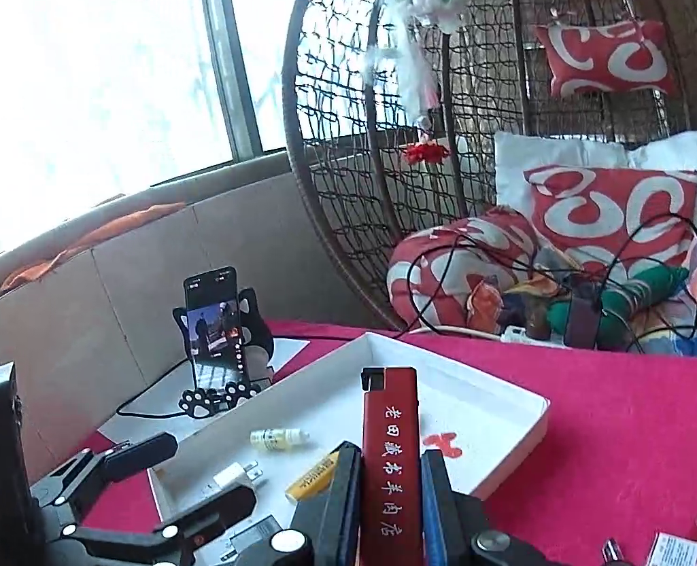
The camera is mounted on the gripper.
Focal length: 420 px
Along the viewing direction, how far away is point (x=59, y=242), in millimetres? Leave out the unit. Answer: 515
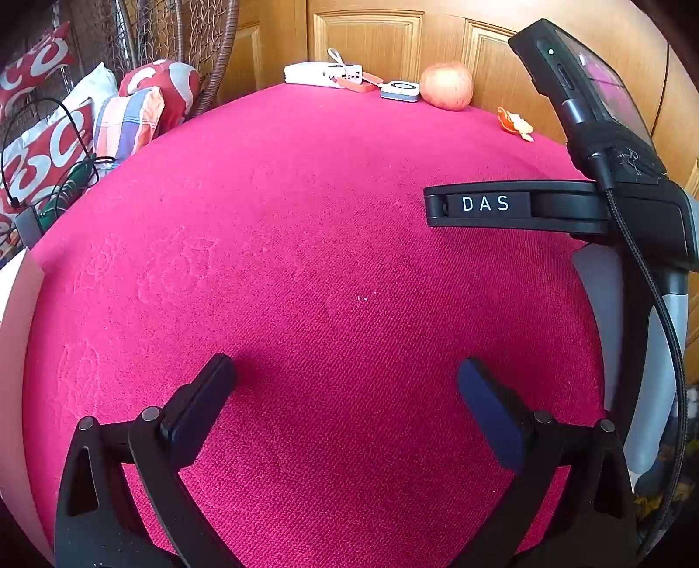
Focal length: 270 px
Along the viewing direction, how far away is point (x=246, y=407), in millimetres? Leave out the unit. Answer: 102
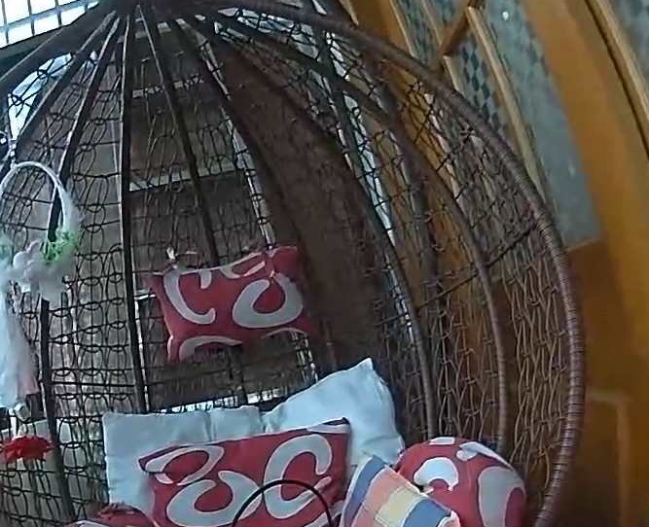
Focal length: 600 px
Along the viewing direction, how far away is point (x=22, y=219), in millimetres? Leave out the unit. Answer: 983
